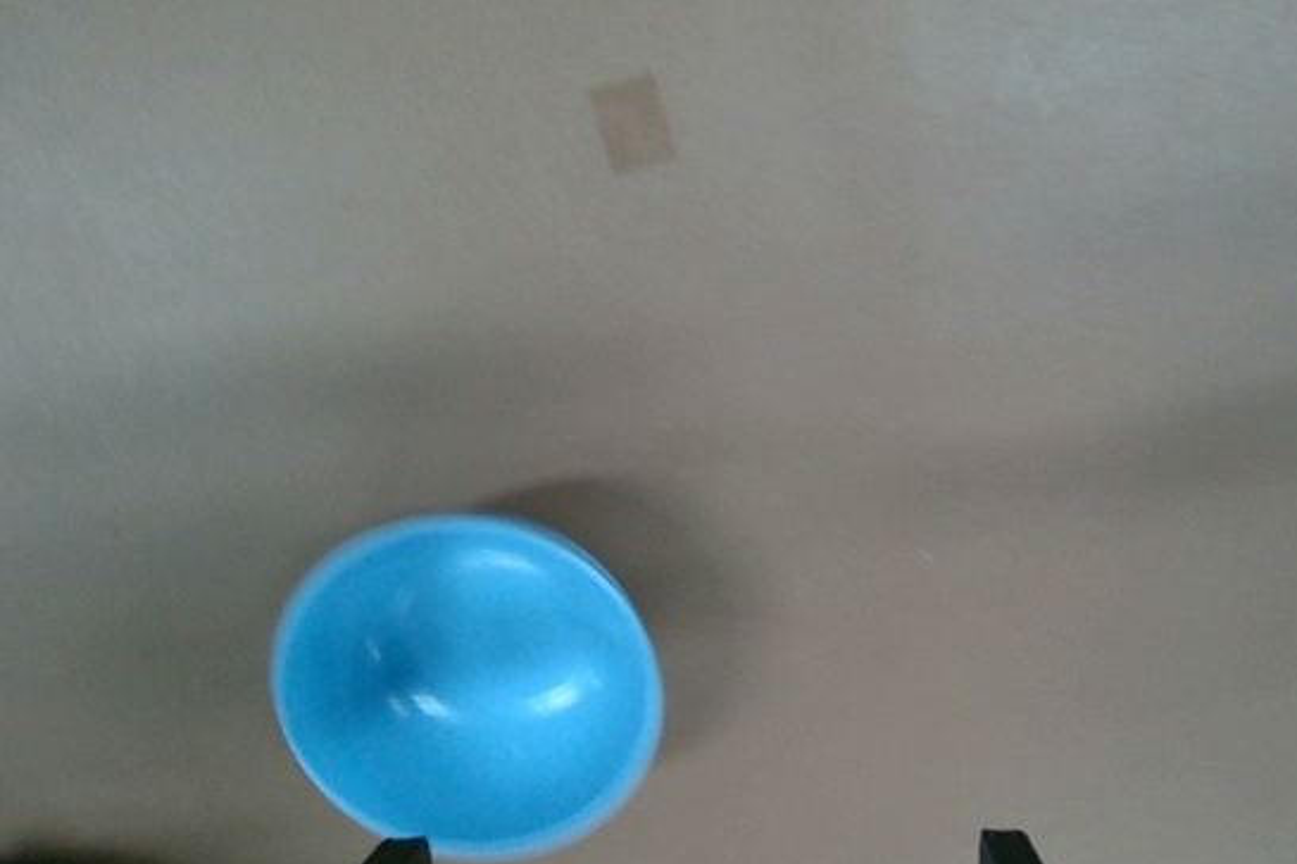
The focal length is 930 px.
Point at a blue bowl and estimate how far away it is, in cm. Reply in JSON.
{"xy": [467, 681], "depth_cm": 37.1}
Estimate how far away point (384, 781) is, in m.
0.349
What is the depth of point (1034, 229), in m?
0.347
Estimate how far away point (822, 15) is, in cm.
31.9
